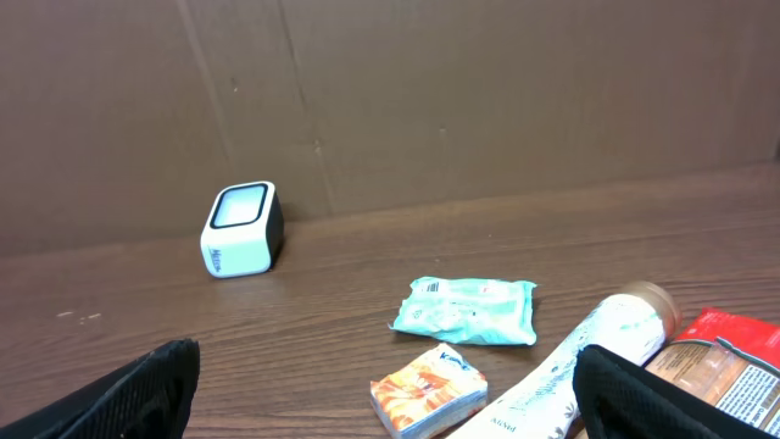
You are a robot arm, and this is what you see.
distance left right from fingers to the teal packet located at (464,311)? Answer in centimeters.
6.8 cm right

For this image, determine the depth of the teal packet located at (464,311). Answer in centimeters.
Around 35.1 cm

